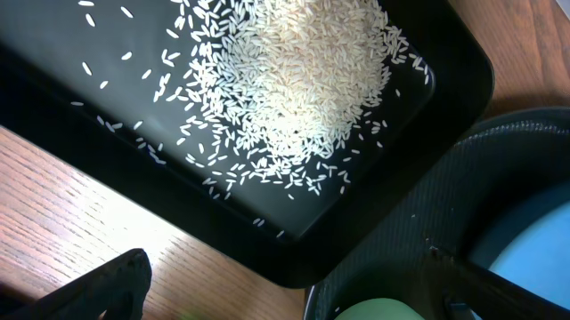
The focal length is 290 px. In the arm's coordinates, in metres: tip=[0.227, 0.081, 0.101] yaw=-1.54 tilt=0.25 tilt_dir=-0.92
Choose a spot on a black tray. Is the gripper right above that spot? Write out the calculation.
Black tray: pixel (50, 40)
Spot straight below the gripper: (254, 160)
Gap right in the picture ≈ -0.108 m
Gap up in the picture ≈ 0.074 m
Picture right, in the arm's axes = (cos(yaw), sin(yaw)) = (cos(-1.54), sin(-1.54)) = (0.031, -1.000)
Picture up, in the arm's axes = (-sin(yaw), cos(yaw)) = (1.000, 0.031)
Move = gap right * picture right + gap up * picture up = -0.108 * (0.031, -1.000) + 0.074 * (1.000, 0.031) = (0.071, 0.110) m
Goal = tip + move = (0.227, 0.081) + (0.071, 0.110) = (0.298, 0.191) m
Distance to move = sqrt(0.071^2 + 0.110^2) = 0.131 m
Lined up (within 0.02 m)? 0.131 >= 0.02, so no
